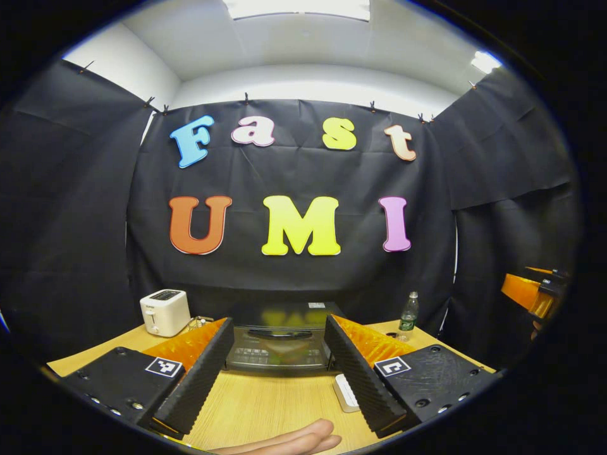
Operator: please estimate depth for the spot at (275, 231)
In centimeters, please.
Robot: 88.4 centimeters, roughly.
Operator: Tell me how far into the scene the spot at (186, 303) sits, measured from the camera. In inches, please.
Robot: Maybe 25.8 inches.
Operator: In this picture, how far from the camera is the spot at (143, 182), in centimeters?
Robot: Roughly 77.7 centimeters.
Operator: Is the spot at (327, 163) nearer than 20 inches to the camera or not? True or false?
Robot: False
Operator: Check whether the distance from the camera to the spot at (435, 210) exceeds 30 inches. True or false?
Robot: True
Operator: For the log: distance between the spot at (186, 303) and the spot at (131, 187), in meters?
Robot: My estimate is 0.746 meters.
